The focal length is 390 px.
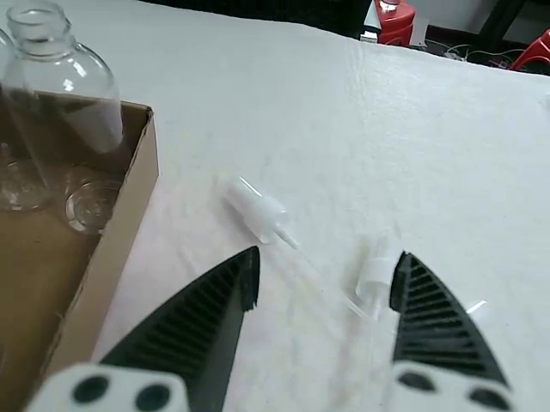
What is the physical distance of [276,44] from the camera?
1.166 ft

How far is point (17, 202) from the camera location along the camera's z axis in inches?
8.18

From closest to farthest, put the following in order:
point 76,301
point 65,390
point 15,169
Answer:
point 65,390 < point 76,301 < point 15,169

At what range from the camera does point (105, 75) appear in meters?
0.161

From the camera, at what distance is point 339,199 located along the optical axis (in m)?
0.253

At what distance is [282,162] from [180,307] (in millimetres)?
174

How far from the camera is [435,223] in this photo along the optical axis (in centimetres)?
25.3

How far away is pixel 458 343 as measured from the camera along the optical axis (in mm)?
87

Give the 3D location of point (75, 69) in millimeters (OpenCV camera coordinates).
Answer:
(-73, -50, 147)

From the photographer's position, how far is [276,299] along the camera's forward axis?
205 millimetres

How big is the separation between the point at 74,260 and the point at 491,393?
0.191 m

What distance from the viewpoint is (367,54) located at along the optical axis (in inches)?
14.45

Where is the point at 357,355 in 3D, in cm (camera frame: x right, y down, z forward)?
(4.3, 7.6, 19.3)

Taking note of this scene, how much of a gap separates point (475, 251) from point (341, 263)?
3.50 inches

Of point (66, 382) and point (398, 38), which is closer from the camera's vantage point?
point (66, 382)

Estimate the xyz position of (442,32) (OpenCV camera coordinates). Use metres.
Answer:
(0.504, -0.497, 1.149)

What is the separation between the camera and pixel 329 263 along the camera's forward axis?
0.223 meters

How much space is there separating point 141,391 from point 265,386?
118mm

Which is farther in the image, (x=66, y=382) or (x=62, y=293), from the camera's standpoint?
(x=62, y=293)

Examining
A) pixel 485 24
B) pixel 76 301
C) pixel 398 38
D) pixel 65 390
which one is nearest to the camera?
pixel 65 390

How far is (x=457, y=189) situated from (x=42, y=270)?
10.27 inches

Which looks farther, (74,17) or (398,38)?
(398,38)

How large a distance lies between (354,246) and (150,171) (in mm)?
126
